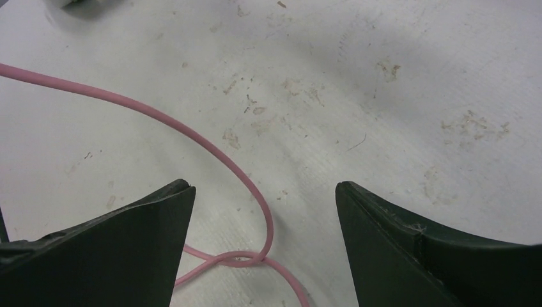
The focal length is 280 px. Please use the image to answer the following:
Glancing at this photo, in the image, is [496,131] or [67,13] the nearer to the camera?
[496,131]

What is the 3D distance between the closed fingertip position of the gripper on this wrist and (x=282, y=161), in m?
0.06

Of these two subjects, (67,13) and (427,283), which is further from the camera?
(67,13)

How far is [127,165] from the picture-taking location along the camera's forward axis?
252 millimetres

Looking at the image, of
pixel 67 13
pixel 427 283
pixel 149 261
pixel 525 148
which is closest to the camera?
pixel 427 283

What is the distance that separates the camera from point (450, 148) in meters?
0.18

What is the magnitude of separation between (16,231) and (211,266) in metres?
0.21

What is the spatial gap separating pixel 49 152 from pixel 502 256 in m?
0.36

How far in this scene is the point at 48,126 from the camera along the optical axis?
303 mm

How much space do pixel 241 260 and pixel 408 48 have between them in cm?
20.1

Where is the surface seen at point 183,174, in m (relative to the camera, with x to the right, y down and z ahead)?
(-0.072, 0.018, 0.232)

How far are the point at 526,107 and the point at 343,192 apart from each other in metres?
0.14

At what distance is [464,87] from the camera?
7.45 inches

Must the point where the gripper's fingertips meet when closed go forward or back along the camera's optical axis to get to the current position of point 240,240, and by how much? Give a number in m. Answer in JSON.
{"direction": "forward", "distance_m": 0.050}

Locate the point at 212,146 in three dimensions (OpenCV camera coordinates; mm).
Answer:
(-47, -5, 232)

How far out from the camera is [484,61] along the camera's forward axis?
0.19 meters

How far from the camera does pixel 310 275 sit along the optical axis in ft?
0.59

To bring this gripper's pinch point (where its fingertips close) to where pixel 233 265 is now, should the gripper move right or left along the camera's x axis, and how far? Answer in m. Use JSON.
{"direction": "left", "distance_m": 0.022}

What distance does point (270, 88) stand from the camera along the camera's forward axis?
235 mm

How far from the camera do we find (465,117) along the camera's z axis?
0.18 meters

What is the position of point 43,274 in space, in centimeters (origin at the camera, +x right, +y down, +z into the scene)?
(-4.3, 2.3, 5.2)

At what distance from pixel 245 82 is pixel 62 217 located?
8.28 inches

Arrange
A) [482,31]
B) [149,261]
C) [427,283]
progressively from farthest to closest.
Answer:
[482,31]
[149,261]
[427,283]

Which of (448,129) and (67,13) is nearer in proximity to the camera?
(448,129)

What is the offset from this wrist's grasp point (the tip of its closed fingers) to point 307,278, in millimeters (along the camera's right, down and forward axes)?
(28, 63, 30)

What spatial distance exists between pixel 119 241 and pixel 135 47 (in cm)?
28.6

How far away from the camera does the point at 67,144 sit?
0.935 ft
